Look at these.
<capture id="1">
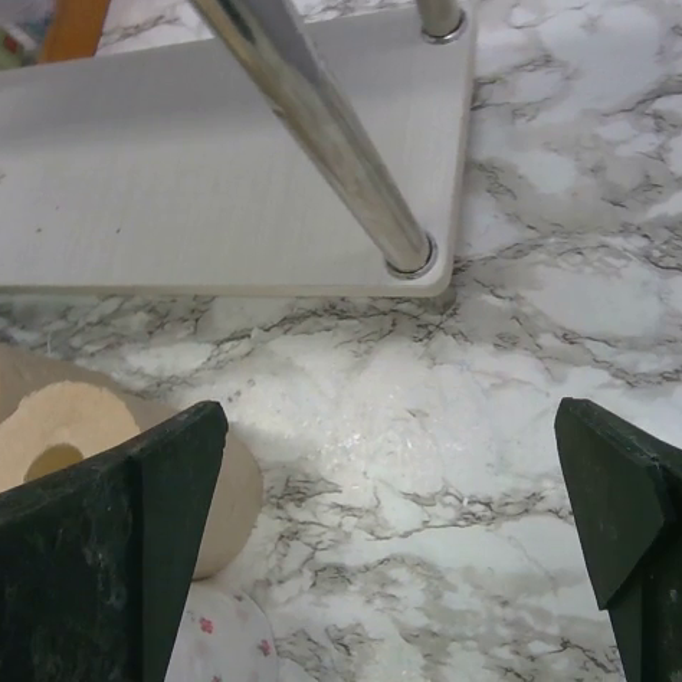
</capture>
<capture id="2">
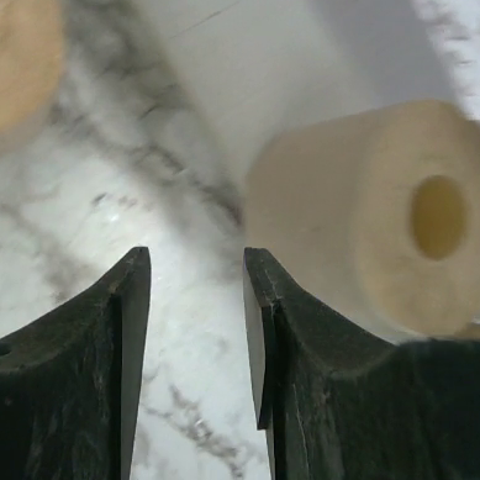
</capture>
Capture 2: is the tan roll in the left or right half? right
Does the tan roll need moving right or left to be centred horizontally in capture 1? right
